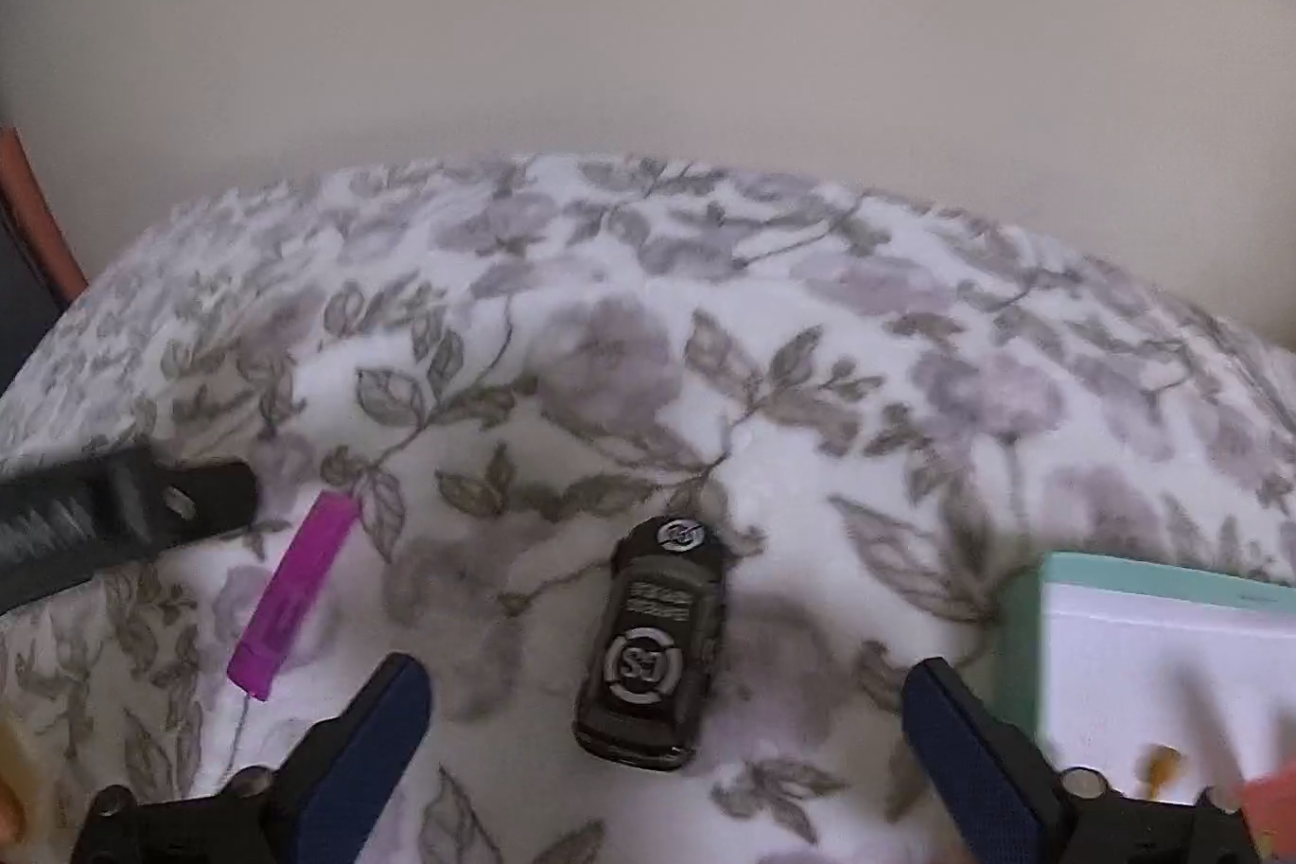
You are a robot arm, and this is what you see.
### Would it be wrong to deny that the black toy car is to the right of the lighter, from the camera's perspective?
yes

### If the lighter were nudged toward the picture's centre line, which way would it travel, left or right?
right

